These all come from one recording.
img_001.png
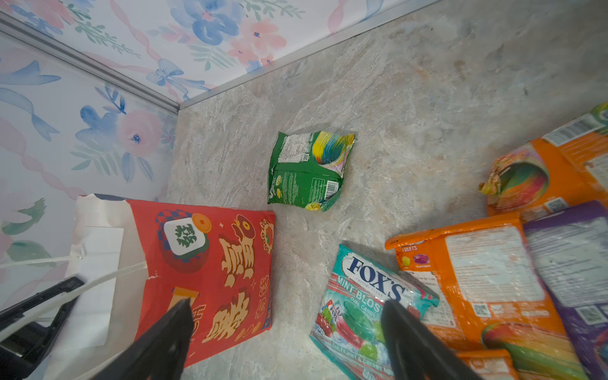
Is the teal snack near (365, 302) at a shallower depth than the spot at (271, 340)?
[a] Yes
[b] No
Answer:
[a]
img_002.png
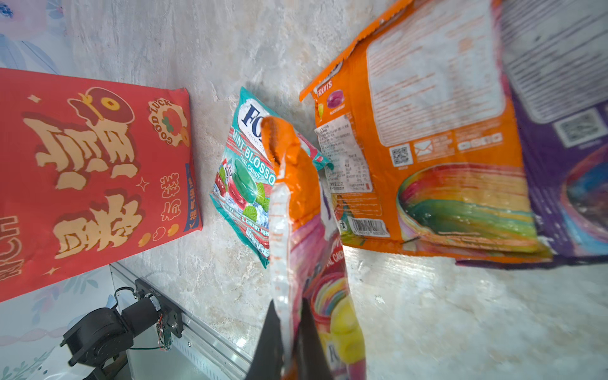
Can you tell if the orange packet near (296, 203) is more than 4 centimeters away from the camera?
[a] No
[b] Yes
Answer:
[b]
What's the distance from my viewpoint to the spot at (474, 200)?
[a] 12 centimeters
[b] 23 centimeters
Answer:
[a]
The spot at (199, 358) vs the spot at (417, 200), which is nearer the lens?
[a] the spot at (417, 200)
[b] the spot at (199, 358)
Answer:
[a]
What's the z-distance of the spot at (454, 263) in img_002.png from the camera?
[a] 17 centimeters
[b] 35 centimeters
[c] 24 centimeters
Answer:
[a]
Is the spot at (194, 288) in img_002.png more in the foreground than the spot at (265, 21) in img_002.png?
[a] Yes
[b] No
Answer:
[b]
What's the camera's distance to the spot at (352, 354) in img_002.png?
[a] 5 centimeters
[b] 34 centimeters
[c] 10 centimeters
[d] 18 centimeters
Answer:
[c]
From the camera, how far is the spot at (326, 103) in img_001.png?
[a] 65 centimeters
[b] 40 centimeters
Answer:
[b]
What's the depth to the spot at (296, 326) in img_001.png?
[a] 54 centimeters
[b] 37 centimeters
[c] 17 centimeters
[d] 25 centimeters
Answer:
[b]
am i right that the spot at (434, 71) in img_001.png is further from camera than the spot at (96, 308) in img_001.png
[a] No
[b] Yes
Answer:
[b]
